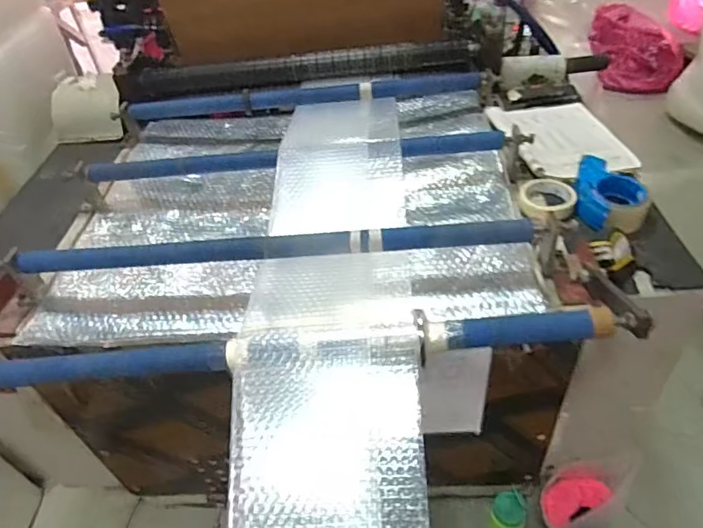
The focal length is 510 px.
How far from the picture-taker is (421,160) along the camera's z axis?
106.5 centimetres

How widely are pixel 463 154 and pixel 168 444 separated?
3.005 feet

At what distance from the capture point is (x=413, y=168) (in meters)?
1.049

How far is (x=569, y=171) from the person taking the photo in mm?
960

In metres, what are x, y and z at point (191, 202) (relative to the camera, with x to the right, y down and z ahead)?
(-0.332, -0.127, 1.065)

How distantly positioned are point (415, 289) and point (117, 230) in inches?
23.63

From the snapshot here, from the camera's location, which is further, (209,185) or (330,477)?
(209,185)

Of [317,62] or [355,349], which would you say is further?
[317,62]

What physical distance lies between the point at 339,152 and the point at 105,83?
2.434 ft

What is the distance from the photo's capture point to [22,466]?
134.2 cm

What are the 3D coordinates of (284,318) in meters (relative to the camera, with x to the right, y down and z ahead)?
(-0.092, 0.075, 0.707)

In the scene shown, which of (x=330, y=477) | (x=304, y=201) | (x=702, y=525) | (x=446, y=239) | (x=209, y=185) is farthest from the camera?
(x=702, y=525)

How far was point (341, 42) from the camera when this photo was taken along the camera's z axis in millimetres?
1375

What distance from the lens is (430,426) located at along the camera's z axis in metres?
0.908

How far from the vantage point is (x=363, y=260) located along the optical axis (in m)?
0.840

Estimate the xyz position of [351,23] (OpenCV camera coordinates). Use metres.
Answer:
(0.001, -0.628, 1.343)

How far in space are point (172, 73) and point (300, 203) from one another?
0.655 m

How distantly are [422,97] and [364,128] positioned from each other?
0.298m

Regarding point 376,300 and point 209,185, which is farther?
point 209,185

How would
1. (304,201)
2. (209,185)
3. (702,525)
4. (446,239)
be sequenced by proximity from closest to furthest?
(446,239) → (304,201) → (209,185) → (702,525)

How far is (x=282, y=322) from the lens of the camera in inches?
27.64

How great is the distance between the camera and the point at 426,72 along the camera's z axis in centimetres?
125.0

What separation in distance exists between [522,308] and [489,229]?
0.126 meters
